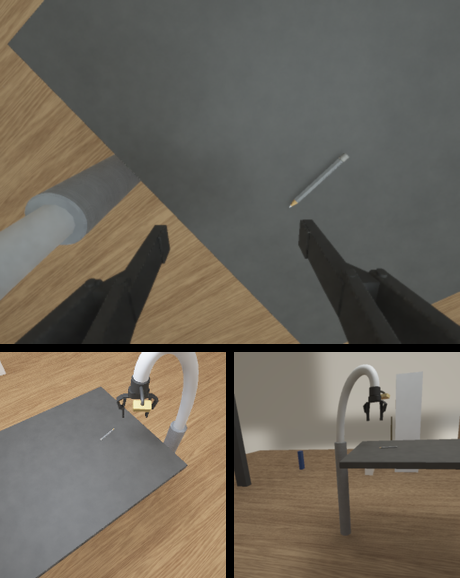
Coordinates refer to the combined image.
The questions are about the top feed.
- Compared with the jaws, is the pencil @ (320, 178) on the left or the right?
- Right.
- I'd like the distance from the camera to the pencil @ (320, 178). A rough figure will do.
- Approximately 309mm.
